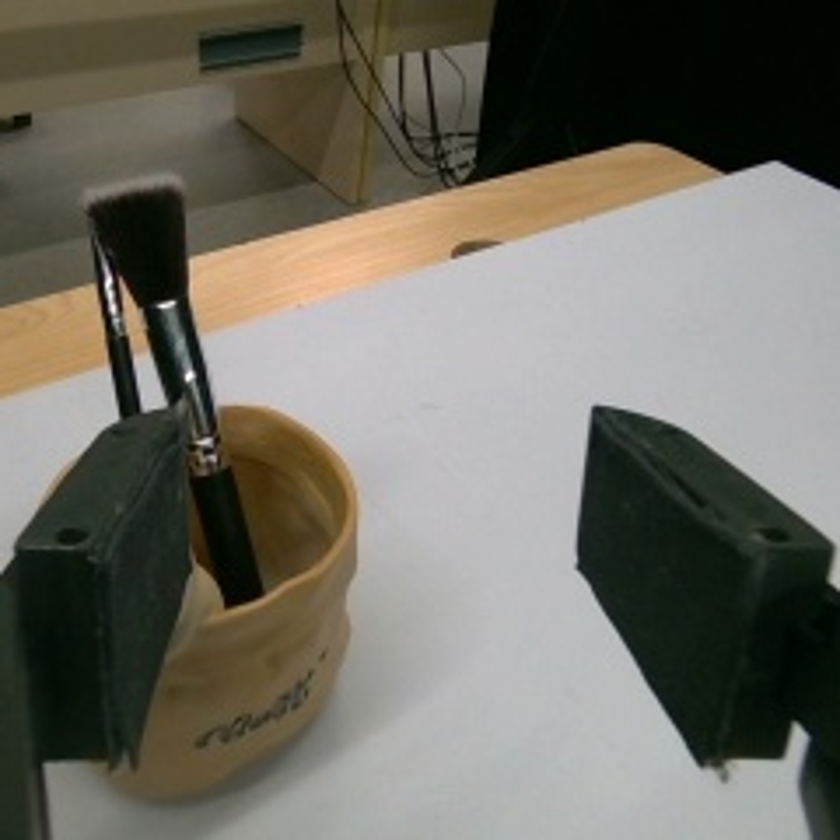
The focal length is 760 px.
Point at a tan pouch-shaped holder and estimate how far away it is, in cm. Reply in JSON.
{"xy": [253, 659], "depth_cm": 17.1}
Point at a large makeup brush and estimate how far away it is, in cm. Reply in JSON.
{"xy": [134, 208], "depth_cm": 17.8}
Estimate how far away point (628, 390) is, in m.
0.34
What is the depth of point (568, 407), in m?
0.33
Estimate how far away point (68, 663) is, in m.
0.07
